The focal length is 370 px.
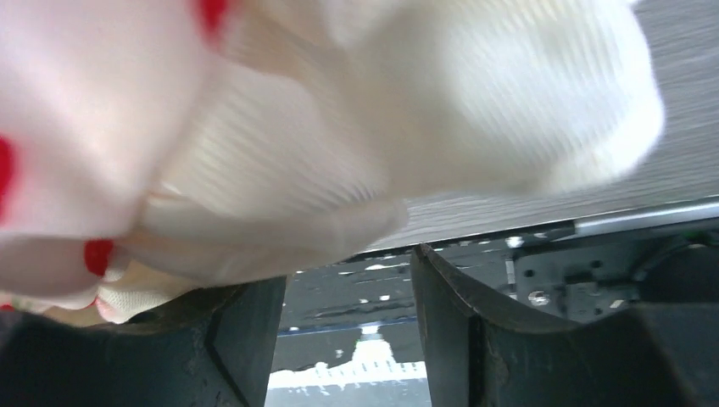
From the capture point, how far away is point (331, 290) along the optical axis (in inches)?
10.94

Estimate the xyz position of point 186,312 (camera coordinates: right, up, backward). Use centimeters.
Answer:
(-3.7, -2.3, -7.9)

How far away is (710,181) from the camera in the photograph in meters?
0.205

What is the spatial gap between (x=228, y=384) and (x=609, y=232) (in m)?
0.238

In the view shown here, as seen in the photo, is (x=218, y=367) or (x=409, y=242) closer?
(x=218, y=367)

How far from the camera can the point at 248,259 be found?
0.104 m

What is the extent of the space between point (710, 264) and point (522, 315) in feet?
0.636

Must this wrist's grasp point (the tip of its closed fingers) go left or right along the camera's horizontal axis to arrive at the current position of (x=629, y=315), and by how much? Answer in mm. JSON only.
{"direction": "right", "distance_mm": 31}

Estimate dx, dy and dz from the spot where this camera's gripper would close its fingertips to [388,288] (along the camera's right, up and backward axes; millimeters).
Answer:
(28, -41, -121)

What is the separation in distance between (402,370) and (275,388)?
12.5 centimetres

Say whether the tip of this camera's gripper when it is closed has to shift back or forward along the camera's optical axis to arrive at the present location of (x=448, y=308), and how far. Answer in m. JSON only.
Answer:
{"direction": "back", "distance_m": 0.056}

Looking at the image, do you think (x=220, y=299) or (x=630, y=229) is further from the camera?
(x=630, y=229)

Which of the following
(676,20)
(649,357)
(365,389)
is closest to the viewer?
(649,357)

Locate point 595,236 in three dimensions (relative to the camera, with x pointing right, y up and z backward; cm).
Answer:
(15.1, -1.7, -22.9)

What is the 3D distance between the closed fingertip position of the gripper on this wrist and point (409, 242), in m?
0.109

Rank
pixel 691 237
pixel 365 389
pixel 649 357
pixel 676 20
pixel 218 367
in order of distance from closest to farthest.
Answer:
pixel 649 357 < pixel 218 367 < pixel 676 20 < pixel 691 237 < pixel 365 389

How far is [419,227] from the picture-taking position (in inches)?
9.57

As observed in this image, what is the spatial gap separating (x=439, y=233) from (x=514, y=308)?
0.533 feet

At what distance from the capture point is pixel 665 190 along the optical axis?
0.211m

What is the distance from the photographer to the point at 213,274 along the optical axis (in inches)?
3.92

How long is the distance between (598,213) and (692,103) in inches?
2.82

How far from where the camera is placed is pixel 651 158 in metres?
0.203

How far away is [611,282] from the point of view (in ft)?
0.771

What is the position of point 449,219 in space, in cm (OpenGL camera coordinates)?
(6.1, -0.7, -23.8)

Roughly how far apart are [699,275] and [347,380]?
0.257 metres

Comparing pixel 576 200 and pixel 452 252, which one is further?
pixel 452 252

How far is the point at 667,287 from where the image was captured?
20.5 centimetres
